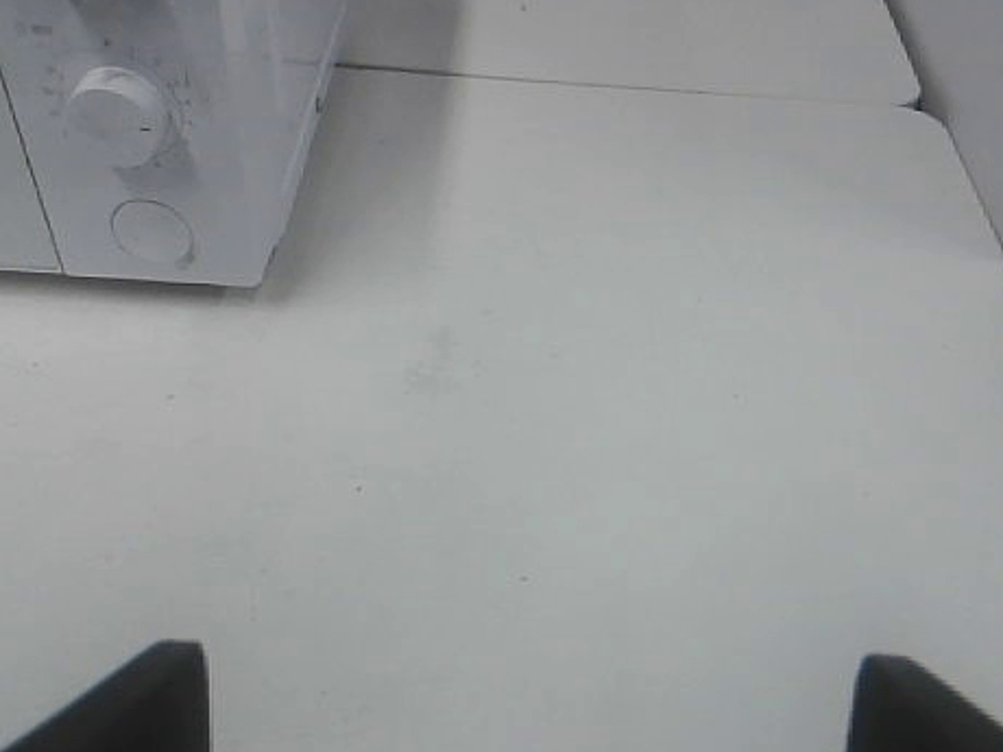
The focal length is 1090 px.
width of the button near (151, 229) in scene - 3.6 cm
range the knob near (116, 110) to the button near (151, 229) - 7.0 cm
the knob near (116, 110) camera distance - 43.7 cm
